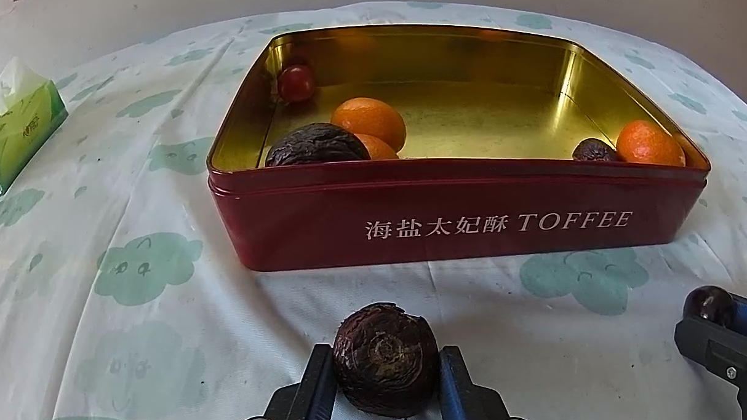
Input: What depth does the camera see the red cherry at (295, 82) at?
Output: 23.9 cm
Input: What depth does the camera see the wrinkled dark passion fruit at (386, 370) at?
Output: 10.7 cm
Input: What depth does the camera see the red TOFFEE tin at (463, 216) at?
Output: 14.2 cm
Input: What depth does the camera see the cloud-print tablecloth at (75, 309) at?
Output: 14.0 cm
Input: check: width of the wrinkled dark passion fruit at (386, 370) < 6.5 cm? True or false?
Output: True
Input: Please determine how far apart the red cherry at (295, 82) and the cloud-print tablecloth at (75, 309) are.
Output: 20.0 cm
